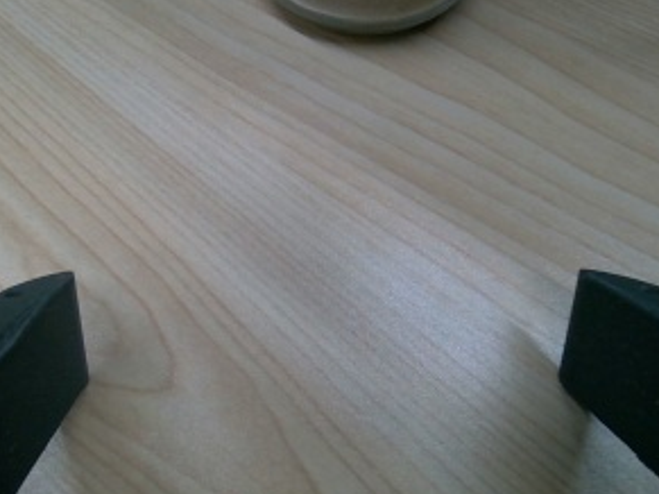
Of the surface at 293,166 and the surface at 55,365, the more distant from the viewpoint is the surface at 293,166.
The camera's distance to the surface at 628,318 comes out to 7.3 centimeters.
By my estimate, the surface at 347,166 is 11.1 centimeters from the camera.
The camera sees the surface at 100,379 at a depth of 8.3 centimeters.
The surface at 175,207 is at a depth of 10.1 centimeters.
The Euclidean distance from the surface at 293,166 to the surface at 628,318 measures 6.7 centimeters.
